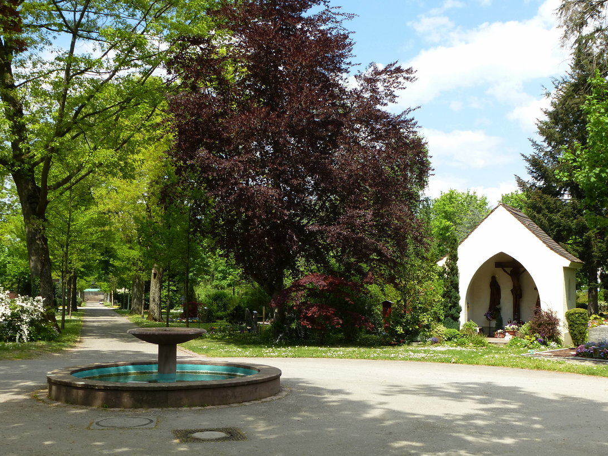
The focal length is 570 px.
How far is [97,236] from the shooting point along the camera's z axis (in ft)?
110

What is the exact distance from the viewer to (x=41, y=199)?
2120cm

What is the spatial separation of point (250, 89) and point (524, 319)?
16737mm

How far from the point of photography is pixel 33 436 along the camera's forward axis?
6693 millimetres

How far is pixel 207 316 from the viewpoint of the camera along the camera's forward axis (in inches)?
1508

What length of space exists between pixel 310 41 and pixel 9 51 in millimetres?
11112

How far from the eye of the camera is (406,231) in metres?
21.0

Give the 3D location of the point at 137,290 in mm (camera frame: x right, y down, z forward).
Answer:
(-12906, 4800, 43928)

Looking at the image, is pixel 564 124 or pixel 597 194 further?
pixel 564 124

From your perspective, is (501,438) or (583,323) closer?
(501,438)

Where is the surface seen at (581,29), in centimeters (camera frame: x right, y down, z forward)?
(1210, -866, 2463)

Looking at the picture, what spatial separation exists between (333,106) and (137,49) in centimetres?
750

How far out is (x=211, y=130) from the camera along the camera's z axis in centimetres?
2022

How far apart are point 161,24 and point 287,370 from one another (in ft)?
46.0

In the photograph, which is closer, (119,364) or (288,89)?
(119,364)

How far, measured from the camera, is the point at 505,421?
7947 millimetres

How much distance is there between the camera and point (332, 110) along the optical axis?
20166mm

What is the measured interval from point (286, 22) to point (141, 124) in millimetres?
6873

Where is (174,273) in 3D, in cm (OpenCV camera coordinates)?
(-867, 306, 3793)

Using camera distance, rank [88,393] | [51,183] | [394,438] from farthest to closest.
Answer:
[51,183] → [88,393] → [394,438]

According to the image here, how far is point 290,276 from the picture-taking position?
24.9 meters

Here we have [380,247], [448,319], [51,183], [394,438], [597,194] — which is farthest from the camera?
[51,183]

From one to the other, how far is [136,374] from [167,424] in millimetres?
4453
